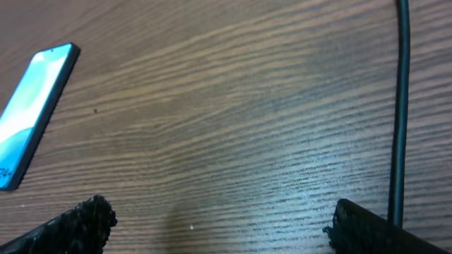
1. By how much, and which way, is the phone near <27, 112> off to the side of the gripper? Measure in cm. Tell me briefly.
For the phone near <27, 112>: 19.7 centimetres to the left.
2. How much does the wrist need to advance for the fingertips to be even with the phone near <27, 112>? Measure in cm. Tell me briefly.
Still 13.8 centimetres.
